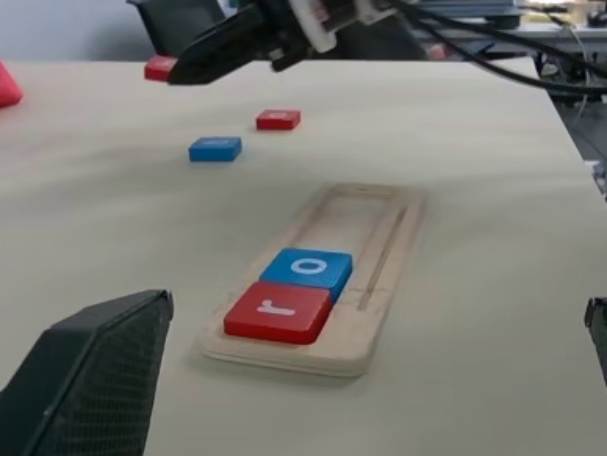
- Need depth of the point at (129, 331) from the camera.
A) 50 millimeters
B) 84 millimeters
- B
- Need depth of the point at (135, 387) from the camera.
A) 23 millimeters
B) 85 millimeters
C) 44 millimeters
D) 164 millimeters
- B
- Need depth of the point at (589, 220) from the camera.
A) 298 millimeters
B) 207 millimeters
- A
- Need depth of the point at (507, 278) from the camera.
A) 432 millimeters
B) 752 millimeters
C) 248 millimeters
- C
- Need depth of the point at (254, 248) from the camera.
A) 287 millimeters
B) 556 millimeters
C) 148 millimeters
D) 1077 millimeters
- A
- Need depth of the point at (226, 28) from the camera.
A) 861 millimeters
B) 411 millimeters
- B
